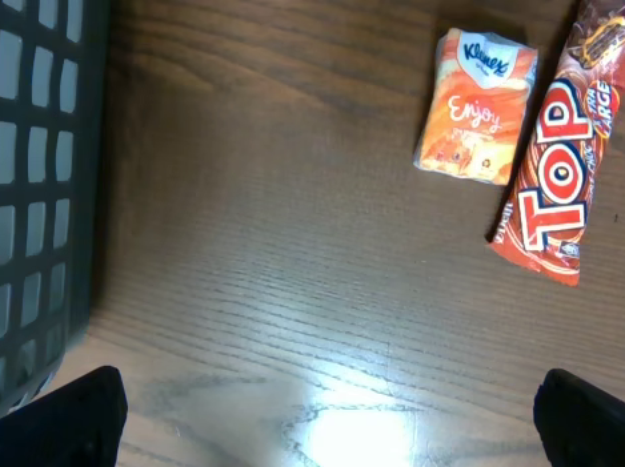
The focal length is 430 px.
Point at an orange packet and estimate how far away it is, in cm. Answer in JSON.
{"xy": [485, 64], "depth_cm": 22.3}
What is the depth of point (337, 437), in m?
0.294
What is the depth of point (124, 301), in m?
0.293
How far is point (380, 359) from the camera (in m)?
0.284
